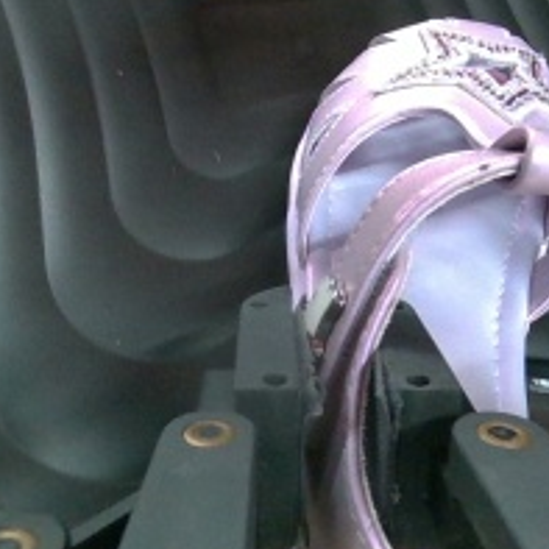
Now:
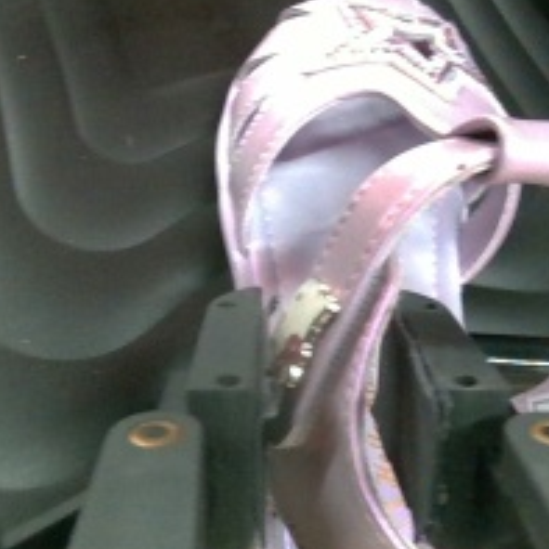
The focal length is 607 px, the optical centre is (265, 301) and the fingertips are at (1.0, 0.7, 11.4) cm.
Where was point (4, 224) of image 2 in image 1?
[99, 230]
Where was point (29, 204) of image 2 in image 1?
[122, 212]
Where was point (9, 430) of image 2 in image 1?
[101, 424]
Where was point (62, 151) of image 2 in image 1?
[154, 163]
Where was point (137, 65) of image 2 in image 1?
[227, 84]
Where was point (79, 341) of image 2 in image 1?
[164, 344]
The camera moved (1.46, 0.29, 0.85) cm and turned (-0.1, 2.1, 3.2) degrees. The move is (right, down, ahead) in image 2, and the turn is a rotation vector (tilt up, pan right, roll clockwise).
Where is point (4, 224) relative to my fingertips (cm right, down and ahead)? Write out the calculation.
In image 1: (99, 230)
Lens distortion: small
With the camera's turn undone = (99, 230) rotated by (0.1, -2.1, -3.2) degrees = (71, 238)
Shift in x = 71 − 4 = 67 px
Pixels from centre = 71 − 265 = -194 px
Depth = (focal length × move right − pixels from centre × move ahead) / shift = (607 × 1.46 − (-194) × 0.85) / 67 = (886.22 − (-164.9)) / 67 = 1051.12 / 67 = 15.7 cm
Right of the camera = (x − centre x) × depth / focal length = (4 − 265) × 15.7 / 607 = -6.8 cm
Down from the camera = (y − centre y) × depth / focal length = (224 − 301) × 15.7 / 607 = -2.0 cm
Offset = (right, down, depth) − fingertips = (-6.8, -2.0, 15.7) − (1.0, 0.7, 11.4) = (-7.8, -2.7, 4.3) cm
Between the fingers? no
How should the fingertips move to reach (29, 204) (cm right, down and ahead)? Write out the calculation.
In image 1: (122, 212)
Lens distortion: small
With the camera's turn undone = (122, 212) rotated by (0.1, -2.1, -3.2) degrees = (93, 219)
Shift in x = 93 − 29 = 64 px
Pixels from centre = 93 − 265 = -172 px
Depth = (focal length × move right − pixels from centre × move ahead) / shift = (607 × 1.46 − (-172) × 0.85) / 64 = (886.22 − (-146.2)) / 64 = 1032.42 / 64 = 16.1 cm
Right of the camera = (x − centre x) × depth / focal length = (29 − 265) × 16.1 / 607 = -6.3 cm
Down from the camera = (y − centre y) × depth / focal length = (204 − 301) × 16.1 / 607 = -2.6 cm
Offset = (right, down, depth) − fingertips = (-6.3, -2.6, 16.1) − (1.0, 0.7, 11.4) = (-7.3, -3.3, 4.7) cm
Between the fingers? no
